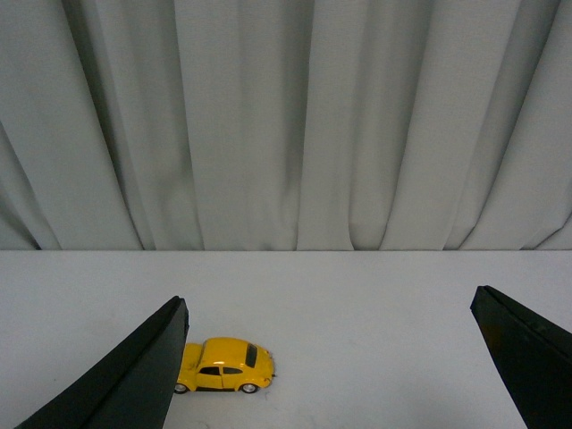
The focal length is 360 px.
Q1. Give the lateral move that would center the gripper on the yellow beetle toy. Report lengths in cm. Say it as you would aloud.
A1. seven centimetres left

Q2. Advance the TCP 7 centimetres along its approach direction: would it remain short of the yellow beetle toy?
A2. yes

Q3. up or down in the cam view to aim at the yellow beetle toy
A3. down

